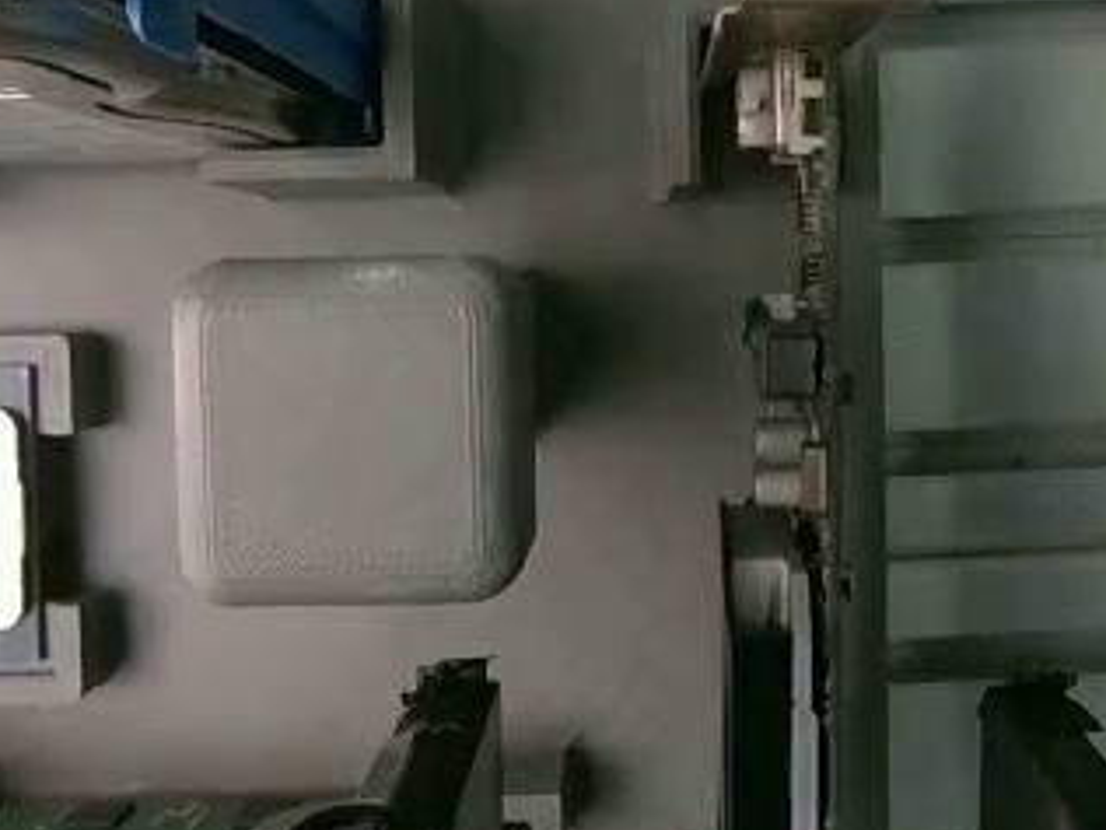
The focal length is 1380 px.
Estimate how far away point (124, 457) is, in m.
0.253
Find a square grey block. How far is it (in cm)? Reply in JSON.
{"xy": [355, 390], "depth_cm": 11.2}
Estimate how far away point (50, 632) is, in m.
0.243
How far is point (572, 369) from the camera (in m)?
0.255
